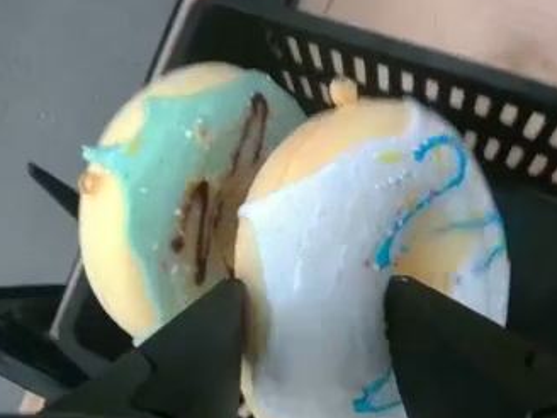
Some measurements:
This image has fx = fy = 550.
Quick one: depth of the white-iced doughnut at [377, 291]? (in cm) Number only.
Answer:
10.3
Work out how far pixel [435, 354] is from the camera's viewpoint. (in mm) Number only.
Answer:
82
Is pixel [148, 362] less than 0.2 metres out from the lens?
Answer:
Yes.
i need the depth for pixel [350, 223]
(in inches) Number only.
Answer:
4.0
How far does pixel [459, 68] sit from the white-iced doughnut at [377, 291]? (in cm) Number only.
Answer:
6.4
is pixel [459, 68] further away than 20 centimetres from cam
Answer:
No.
